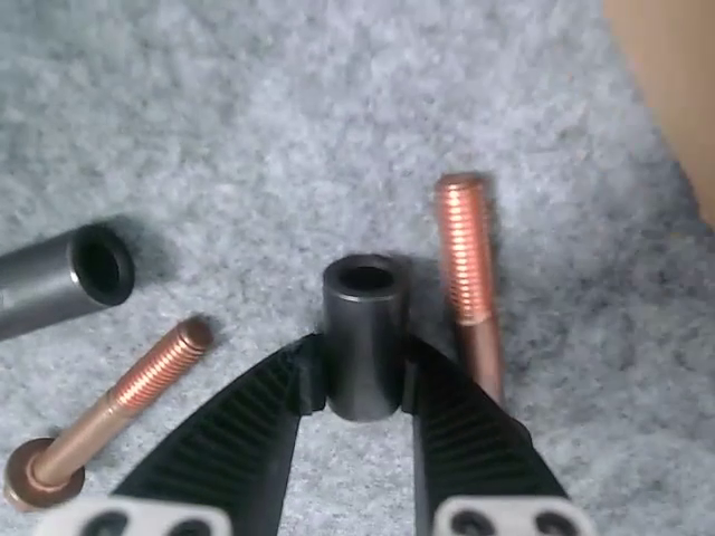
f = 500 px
1. the depth at the bolt @ [468, 262]? [inches] Digits only.
3.9
2. the depth at pixel [410, 418]? [inches] Digits only.
5.2
3. the depth at the sleeve @ [363, 324]? [inches] Digits only.
3.7
